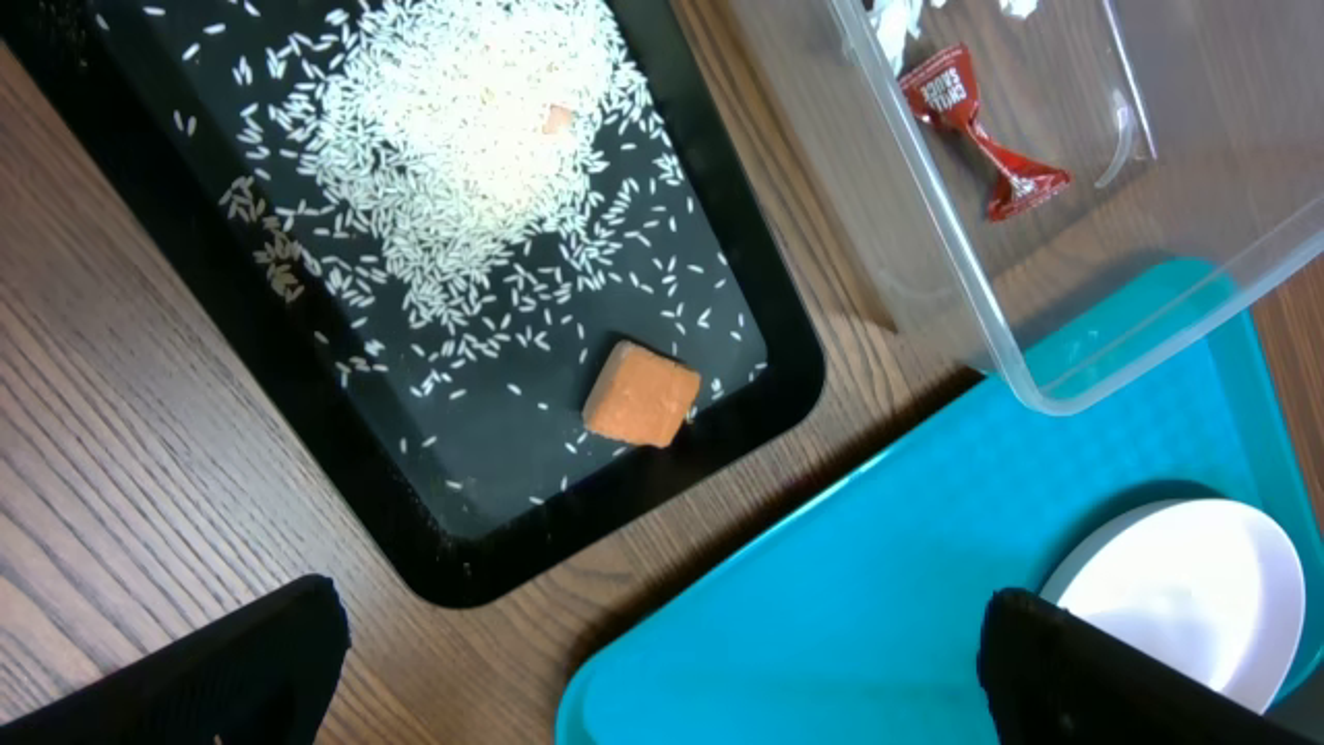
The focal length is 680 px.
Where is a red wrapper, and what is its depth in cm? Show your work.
Location: (940, 85)
Endpoints: (931, 59), (1036, 205)
Span in the image = √((1036 − 931)² + (205 − 59)²) = 180 px
Physical span ≈ 8.0 cm
Depth = focal length × physical span / span in the image = 680 × 8.0 / 180 = 30.2 cm
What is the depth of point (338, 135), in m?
0.25
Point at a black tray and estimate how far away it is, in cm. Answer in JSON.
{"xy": [480, 510], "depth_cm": 29.3}
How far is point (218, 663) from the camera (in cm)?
6.9
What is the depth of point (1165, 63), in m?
0.31
